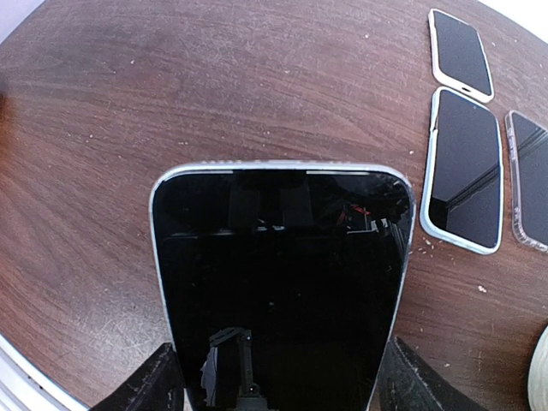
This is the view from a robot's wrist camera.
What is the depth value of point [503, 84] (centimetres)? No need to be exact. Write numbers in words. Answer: twenty-seven centimetres
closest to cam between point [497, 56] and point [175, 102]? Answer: point [175, 102]
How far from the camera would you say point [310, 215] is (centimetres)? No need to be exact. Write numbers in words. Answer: eight centimetres
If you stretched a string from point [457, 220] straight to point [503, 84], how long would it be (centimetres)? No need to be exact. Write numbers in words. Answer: twenty-three centimetres
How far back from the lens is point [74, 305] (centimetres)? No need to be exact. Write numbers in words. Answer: seventeen centimetres
